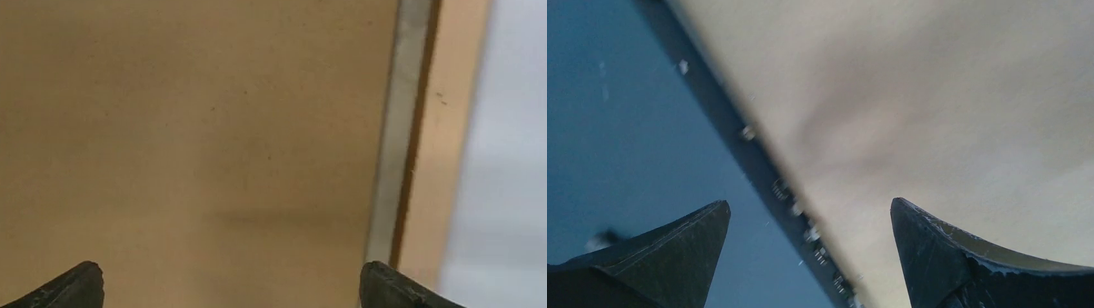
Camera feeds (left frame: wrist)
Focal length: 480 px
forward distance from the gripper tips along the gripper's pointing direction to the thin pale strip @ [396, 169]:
5.3 centimeters
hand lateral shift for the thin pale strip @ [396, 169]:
6.4 centimeters right
